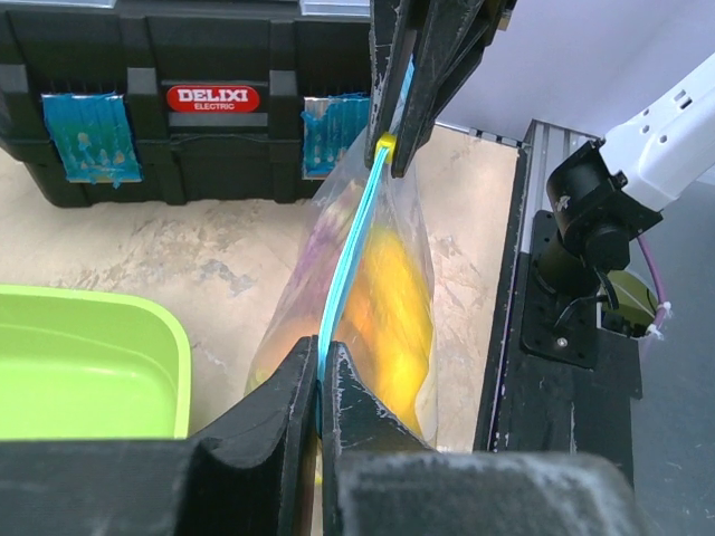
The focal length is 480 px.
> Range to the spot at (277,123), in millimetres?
439 mm.
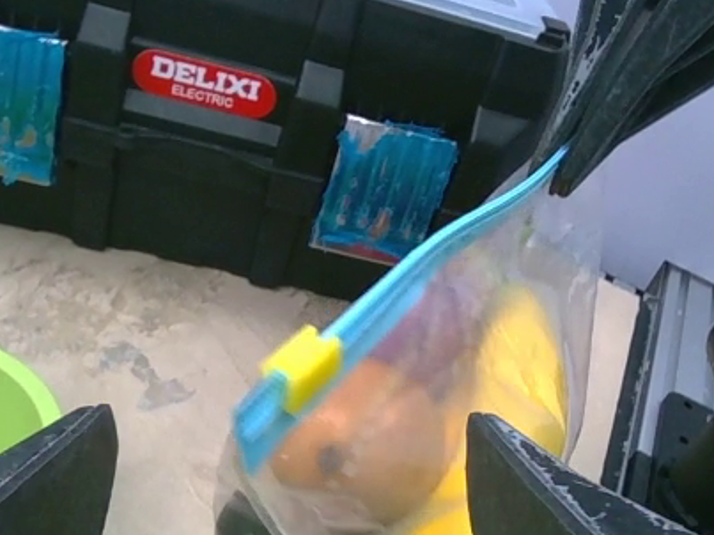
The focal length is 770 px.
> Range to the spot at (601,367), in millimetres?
574 mm.
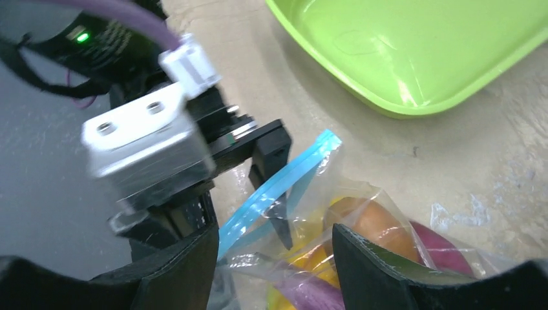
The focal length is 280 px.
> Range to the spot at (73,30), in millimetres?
131 mm.
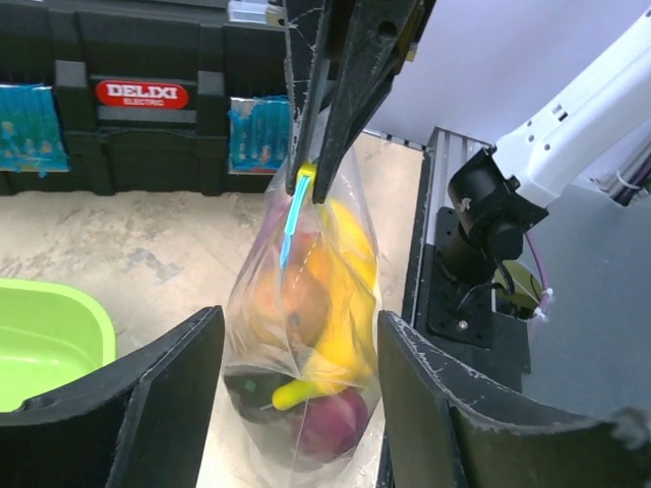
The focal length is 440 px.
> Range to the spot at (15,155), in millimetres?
399 mm.
